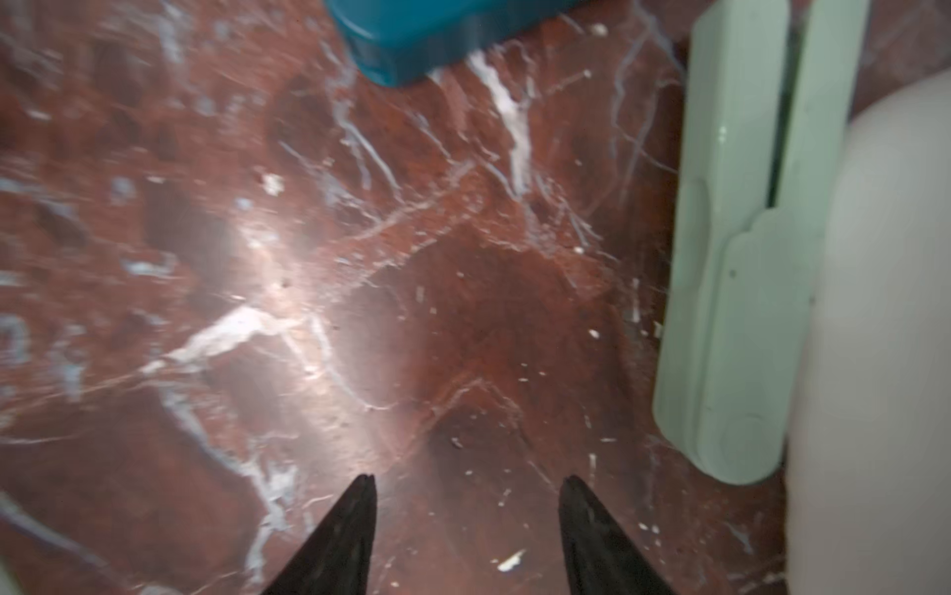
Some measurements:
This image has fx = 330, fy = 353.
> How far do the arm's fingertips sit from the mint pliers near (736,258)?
10.5 cm
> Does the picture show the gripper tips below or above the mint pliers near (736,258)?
below
